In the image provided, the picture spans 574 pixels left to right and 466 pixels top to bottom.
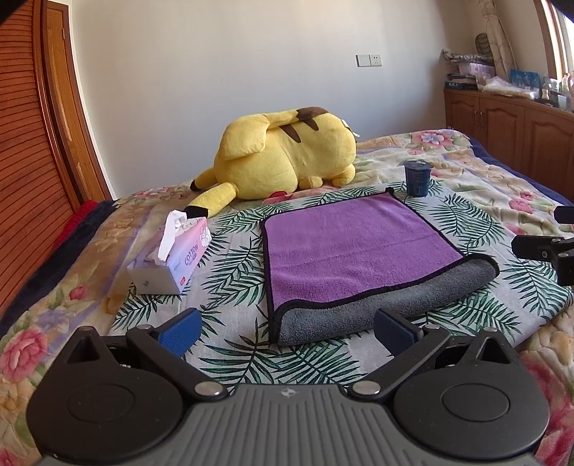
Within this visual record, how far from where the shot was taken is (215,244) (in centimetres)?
48.7

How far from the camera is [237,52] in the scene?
50.05 inches

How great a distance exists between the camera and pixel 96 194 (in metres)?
1.424

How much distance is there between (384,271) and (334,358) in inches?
5.86

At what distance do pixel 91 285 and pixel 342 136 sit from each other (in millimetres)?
691

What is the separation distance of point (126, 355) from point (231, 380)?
18.4cm

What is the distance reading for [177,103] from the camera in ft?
4.555

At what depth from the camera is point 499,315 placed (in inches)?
9.15

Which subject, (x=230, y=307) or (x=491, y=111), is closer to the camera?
(x=230, y=307)

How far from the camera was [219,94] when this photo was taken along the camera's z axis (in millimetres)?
1401

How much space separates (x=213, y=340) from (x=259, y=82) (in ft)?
5.169

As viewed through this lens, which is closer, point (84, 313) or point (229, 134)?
point (84, 313)

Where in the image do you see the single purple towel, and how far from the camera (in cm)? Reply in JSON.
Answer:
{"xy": [355, 243], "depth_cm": 40.5}

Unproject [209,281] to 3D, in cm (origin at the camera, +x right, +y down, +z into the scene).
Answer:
(-12.2, 5.0, 39.3)

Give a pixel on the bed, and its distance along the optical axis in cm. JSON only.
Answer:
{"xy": [466, 172], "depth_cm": 65.3}

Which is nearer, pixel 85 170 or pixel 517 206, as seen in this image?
pixel 517 206

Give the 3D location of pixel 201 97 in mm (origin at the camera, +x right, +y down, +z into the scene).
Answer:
(-544, -932, 1396)

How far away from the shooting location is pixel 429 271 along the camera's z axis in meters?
0.322

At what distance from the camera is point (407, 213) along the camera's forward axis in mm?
463
